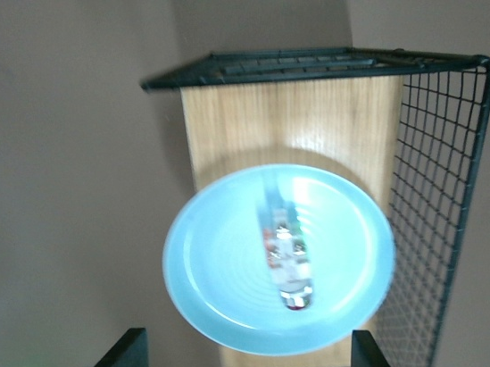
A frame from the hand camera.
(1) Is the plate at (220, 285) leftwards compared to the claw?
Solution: Yep.
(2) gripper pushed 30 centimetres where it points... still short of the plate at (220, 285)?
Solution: Nope.
